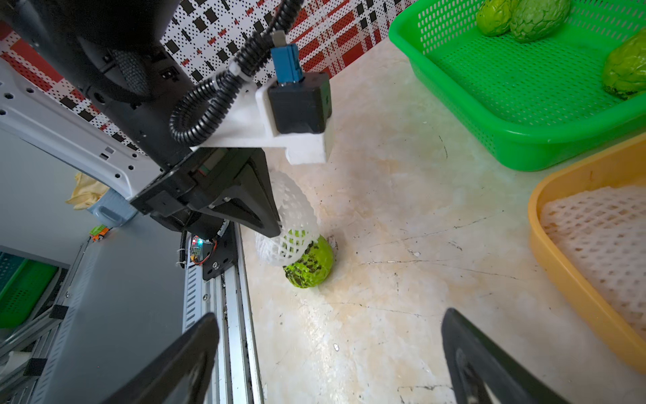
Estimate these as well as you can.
<question>The dark-speckled custard apple: still ahead of the fingertips after they advance 4 inches in the direction they face?
(A) Yes (B) No</question>
<answer>A</answer>
<question>For the next grasp on the dark-speckled custard apple, shift left or shift right?
(A) right (B) left</question>
<answer>B</answer>
